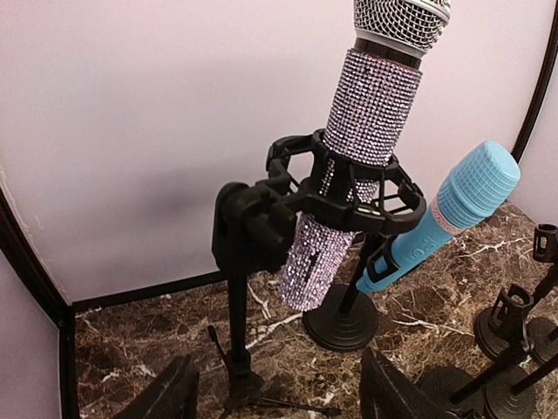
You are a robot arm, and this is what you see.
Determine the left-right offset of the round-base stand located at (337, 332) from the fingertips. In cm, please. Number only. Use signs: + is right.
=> 8.6
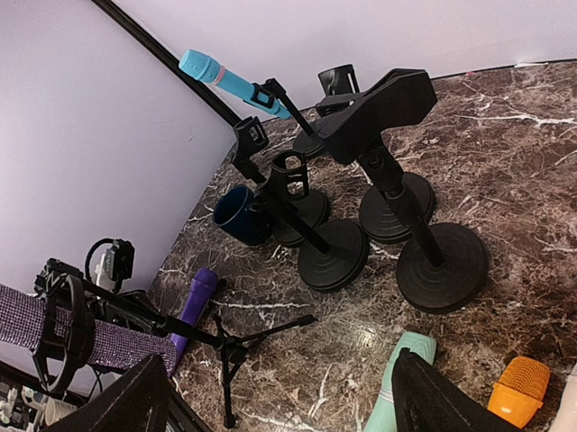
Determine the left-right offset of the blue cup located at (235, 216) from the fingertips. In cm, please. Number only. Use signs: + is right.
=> -7.6
